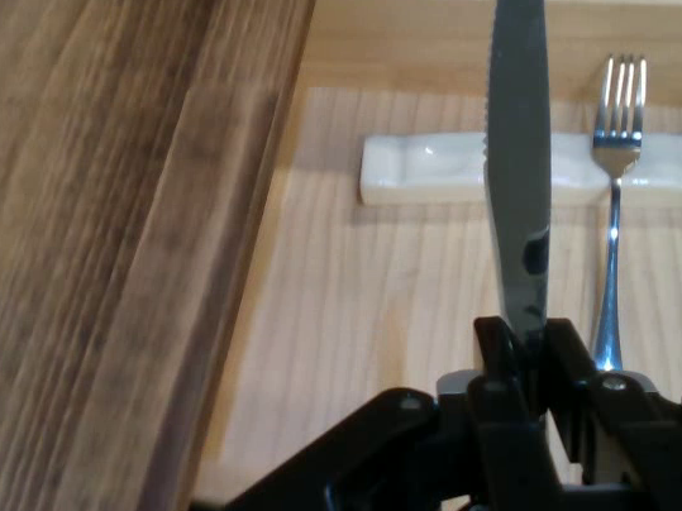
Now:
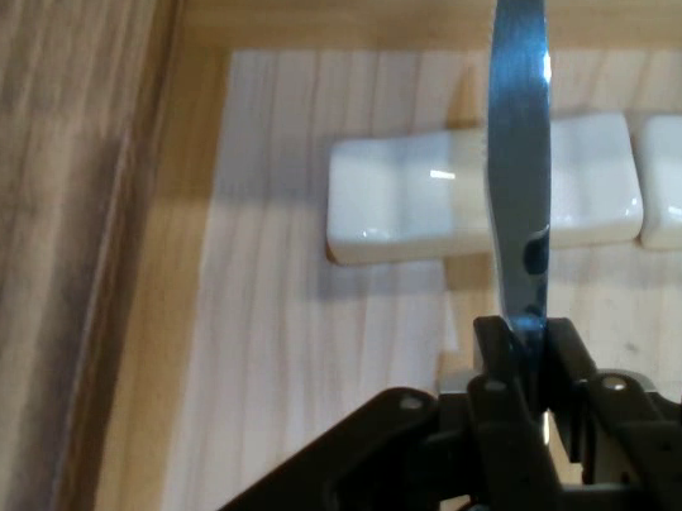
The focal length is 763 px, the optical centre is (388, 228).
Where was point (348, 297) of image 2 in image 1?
[368, 224]
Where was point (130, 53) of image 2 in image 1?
[284, 59]
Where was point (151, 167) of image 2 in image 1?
[288, 111]
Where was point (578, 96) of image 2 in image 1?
hidden
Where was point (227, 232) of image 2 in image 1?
[299, 184]
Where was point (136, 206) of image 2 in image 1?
[281, 126]
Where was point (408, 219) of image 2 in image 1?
[407, 177]
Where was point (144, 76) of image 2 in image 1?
[289, 70]
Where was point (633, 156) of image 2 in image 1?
hidden
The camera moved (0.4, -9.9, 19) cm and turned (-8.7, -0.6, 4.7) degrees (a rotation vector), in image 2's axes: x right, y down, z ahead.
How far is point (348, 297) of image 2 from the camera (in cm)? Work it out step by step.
In image 1: (368, 224)
Lens distortion: small
With the camera's turn undone = (368, 224) rotated by (8.7, 0.6, -4.7) degrees = (371, 109)
Shift in y = 109 - 297 = -188 px
Pixels from centre = 109 - 228 = -119 px
Depth = (focal length * move down - pixels from centre * move ahead) / shift = (763 * (-9.9) - (-119) * 19) / (-188) = (-7553.7 - (-2261)) / (-188) = -5292.7 / (-188) = 28.2 cm
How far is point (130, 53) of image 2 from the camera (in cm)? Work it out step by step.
In image 1: (284, 59)
Lens distortion: small
With the camera's turn undone = (284, 59) rotated by (8.7, 0.6, -4.7) degrees = (269, -58)
Shift in x = 269 - 130 = 139 px
Pixels from centre = 269 - 388 = -119 px
Depth = (focal length * move right - pixels from centre * move ahead) / shift = (763 * 0.4 - (-119) * 19) / 139 = (305.2 - (-2261)) / 139 = 2566.2 / 139 = 18.5 cm
